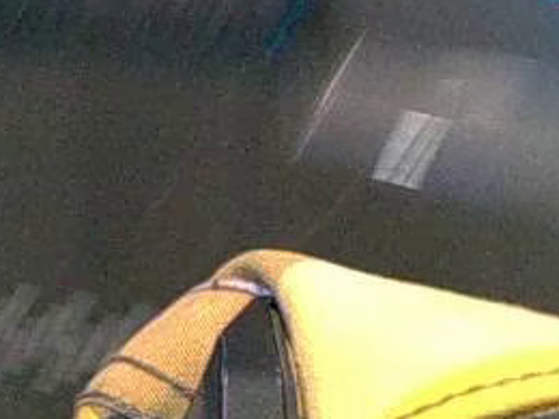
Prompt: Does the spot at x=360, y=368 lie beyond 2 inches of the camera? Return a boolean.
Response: true

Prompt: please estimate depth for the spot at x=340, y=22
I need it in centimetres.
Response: Roughly 23.8 centimetres from the viewpoint.

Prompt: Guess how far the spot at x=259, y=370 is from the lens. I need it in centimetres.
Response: It's 8.8 centimetres away.

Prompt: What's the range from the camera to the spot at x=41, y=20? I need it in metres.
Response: The spot at x=41, y=20 sits about 0.271 metres away.

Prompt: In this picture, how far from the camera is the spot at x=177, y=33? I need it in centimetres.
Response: It's 25.4 centimetres away.

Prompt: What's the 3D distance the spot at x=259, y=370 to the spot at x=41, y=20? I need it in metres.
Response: About 0.212 metres apart.

